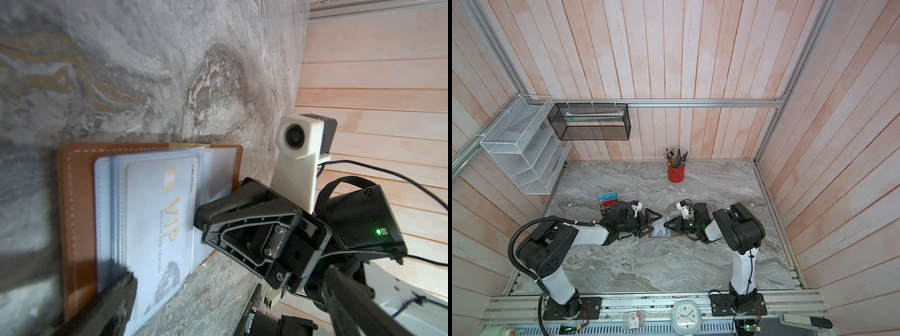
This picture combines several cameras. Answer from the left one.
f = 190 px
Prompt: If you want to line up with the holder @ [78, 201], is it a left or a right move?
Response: left

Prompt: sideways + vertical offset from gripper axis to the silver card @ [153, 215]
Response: left by 4.1 cm; up by 1.8 cm

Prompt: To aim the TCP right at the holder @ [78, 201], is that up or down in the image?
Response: up

